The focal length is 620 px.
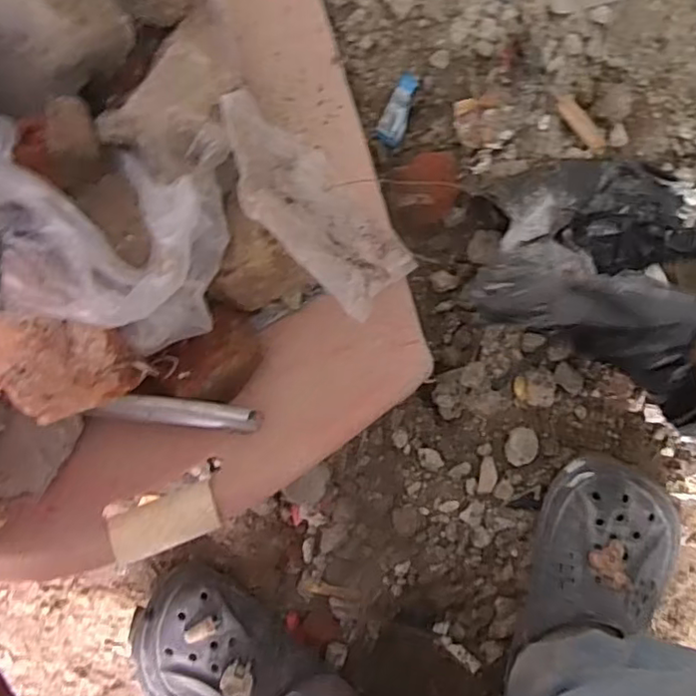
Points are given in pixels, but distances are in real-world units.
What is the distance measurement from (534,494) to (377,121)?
33.1cm

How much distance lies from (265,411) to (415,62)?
282mm

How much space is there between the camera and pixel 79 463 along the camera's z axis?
1.488 ft

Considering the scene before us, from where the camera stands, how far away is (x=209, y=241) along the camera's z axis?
40.8 cm

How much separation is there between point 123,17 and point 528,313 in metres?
0.294

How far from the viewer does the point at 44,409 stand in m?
0.368

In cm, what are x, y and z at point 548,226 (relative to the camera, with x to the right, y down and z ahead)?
(14.4, -8.7, 44.6)

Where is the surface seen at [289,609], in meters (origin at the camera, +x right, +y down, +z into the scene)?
(-0.050, 0.226, 0.540)

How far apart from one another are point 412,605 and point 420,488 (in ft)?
0.366

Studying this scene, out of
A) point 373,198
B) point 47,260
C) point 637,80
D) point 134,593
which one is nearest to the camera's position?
point 47,260

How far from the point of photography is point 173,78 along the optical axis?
387 mm

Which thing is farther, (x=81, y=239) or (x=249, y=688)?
(x=249, y=688)

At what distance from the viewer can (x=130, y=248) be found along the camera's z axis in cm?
36.1

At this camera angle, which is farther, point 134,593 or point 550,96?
point 134,593

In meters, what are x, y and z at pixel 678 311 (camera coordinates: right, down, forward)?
(0.198, -0.022, 0.374)

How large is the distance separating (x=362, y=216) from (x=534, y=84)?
165 millimetres

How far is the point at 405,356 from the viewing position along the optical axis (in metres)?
0.444

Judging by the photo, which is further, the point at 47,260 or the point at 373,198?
the point at 373,198

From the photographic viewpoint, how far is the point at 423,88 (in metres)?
0.476

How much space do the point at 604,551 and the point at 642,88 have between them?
367 mm

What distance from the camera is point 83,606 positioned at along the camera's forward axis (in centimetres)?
55.0

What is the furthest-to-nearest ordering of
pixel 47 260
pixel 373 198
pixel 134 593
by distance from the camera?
1. pixel 134 593
2. pixel 373 198
3. pixel 47 260

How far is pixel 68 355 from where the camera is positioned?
357mm
